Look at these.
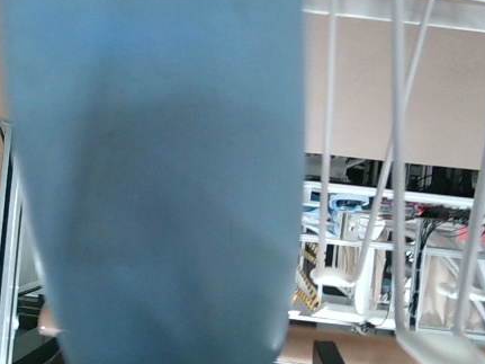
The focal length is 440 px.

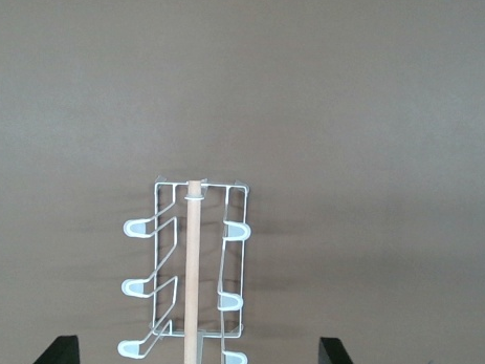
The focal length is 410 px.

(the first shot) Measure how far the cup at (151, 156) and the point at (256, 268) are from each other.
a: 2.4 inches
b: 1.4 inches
b
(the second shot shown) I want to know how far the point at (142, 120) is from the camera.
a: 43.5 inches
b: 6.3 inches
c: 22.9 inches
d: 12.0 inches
c
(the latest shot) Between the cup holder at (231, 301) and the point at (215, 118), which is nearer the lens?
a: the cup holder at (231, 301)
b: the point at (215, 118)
a
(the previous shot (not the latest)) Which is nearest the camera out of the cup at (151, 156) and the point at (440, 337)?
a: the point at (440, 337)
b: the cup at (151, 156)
b
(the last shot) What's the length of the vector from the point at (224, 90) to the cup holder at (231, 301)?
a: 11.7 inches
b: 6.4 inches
a
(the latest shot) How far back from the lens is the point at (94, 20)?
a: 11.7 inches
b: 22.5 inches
b
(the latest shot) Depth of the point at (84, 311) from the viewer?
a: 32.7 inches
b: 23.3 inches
b
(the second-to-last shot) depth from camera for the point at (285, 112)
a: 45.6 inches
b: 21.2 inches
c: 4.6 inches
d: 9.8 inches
c
